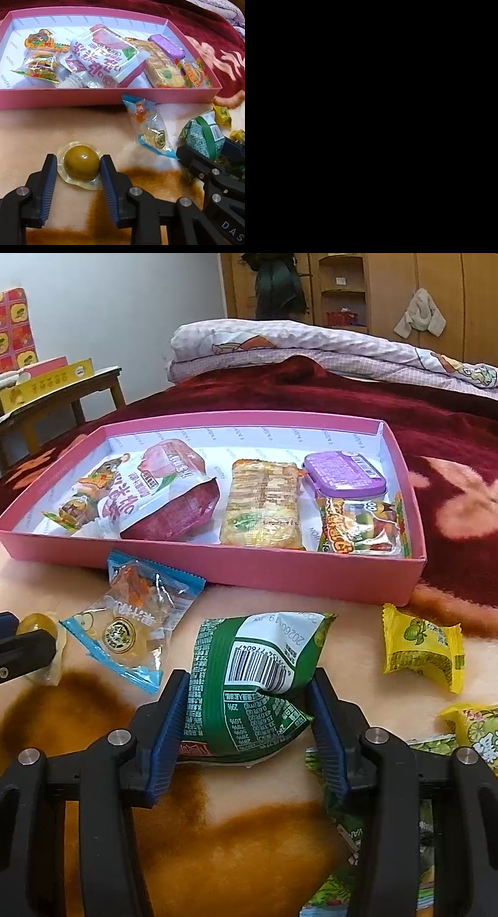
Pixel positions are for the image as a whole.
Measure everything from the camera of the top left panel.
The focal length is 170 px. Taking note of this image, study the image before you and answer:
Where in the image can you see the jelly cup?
(81, 166)

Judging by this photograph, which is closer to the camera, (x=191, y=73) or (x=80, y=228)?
(x=80, y=228)

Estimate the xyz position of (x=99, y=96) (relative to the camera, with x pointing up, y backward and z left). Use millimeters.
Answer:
(22, -140, 20)

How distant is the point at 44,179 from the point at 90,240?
0.06 metres

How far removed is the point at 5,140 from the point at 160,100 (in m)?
0.15

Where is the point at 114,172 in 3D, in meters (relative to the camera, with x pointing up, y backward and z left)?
(-0.030, -0.099, 0.004)

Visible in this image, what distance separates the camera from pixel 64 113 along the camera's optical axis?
145 mm

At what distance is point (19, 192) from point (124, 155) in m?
0.09

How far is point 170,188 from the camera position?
0.460 ft

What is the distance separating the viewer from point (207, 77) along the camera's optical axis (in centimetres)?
21.1

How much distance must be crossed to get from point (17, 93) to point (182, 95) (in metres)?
0.16

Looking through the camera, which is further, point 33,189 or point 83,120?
point 83,120

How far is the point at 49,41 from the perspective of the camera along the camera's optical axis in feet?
0.53

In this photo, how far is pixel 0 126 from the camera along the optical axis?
119mm

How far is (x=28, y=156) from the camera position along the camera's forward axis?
4.59 inches

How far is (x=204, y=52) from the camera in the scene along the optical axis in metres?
0.31

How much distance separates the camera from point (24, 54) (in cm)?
16.7

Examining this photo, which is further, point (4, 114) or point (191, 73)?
point (191, 73)
